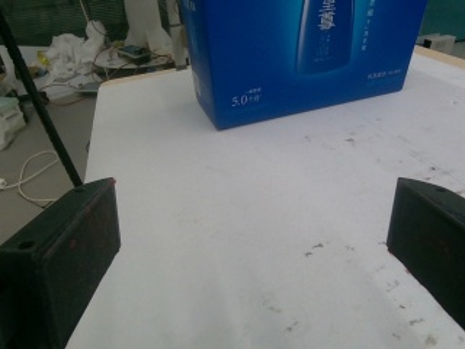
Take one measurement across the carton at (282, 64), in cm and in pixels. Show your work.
True span ≈ 28.1 cm
Edge pixels: (192, 64), (407, 64)
Apparent span = 407 - 192 = 215 px
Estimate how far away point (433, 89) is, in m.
0.414
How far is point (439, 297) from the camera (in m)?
0.080
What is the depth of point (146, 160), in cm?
36.4
